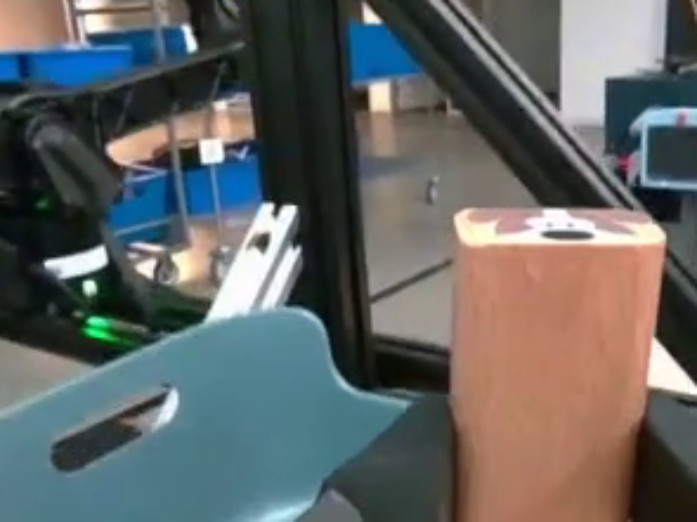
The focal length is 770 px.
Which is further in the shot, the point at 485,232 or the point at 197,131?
the point at 197,131

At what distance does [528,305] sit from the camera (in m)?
0.088

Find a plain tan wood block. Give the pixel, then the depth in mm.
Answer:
(551, 445), 92 mm

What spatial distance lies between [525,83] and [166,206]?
3300 millimetres

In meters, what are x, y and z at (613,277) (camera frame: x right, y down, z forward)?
(0.031, 0.002, 0.086)

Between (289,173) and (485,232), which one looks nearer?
(485,232)

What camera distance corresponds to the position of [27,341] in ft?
1.654

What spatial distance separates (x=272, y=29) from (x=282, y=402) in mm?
144

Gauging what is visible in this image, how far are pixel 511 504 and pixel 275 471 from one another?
198 millimetres

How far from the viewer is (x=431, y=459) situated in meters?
0.079

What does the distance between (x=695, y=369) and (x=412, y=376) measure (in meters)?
0.158

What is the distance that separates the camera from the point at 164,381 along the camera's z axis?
0.259 meters

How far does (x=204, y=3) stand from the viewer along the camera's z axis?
0.639m

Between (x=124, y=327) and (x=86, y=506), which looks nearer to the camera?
(x=86, y=506)

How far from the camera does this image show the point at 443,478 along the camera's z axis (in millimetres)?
77

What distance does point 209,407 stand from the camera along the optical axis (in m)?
0.268

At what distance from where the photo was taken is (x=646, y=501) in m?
0.085

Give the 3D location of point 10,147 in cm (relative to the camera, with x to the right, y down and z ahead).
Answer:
(-18.7, -6.3, 46.5)
